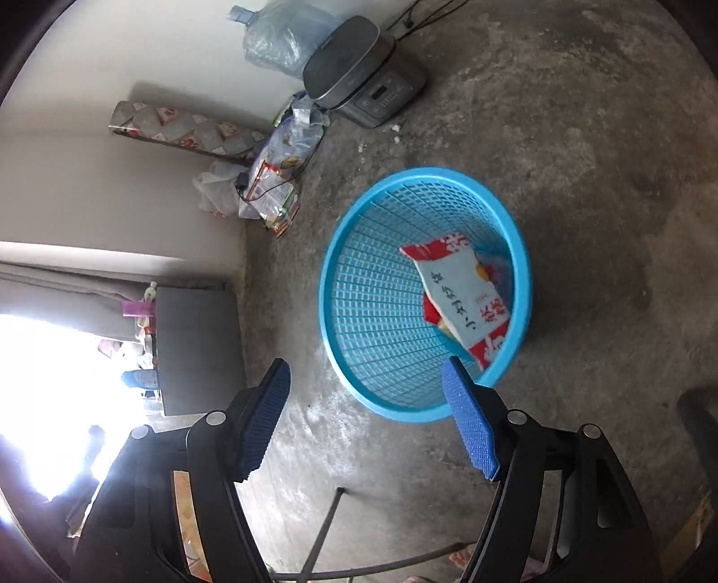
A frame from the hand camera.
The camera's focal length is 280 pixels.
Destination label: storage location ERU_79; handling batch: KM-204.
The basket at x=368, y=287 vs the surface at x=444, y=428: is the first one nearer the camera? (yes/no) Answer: yes
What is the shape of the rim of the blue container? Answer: The rim of the blue container is round.
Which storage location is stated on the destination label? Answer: ERU_79
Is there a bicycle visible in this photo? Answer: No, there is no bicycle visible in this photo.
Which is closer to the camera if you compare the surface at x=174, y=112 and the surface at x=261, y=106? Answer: the surface at x=174, y=112
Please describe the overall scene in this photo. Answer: A blue plastic basket holding printed packaging stands on a bare concrete floor, with the two jaws of a gripper in front of it. A dark appliance, a large clear plastic bottle and several plastic bags lie near a pale wall. Bright light enters from the left side of the view.
